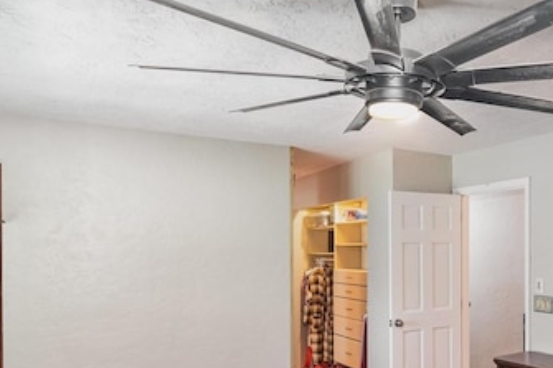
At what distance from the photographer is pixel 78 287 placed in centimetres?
347

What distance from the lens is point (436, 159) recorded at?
169 inches

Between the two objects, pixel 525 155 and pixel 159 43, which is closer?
pixel 159 43

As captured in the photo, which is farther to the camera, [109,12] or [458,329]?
[458,329]

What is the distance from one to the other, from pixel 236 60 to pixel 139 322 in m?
2.15

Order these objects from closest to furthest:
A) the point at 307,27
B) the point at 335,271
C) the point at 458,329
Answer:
1. the point at 307,27
2. the point at 458,329
3. the point at 335,271

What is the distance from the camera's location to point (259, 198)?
4.04 metres

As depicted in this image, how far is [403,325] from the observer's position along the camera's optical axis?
12.6 feet

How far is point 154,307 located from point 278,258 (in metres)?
1.04

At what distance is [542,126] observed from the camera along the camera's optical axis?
3.27 meters

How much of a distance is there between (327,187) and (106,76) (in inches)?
118

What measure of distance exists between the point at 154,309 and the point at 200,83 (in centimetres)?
178

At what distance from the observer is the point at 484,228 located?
4.65m

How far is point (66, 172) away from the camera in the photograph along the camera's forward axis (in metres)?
3.56

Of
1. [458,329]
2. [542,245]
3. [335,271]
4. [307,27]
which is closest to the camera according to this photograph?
[307,27]

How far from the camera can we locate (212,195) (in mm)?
3907

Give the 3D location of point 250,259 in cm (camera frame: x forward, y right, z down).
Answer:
(395, -20, 63)

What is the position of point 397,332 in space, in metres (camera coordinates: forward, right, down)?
(3.82, 1.02, 1.25)

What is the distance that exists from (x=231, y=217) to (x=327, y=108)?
1.36 metres

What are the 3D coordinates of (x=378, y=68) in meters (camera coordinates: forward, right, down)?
(1.55, 0.33, -0.36)

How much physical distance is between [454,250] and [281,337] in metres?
1.74

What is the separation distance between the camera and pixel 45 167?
3.52 m

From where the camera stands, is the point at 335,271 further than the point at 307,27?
Yes
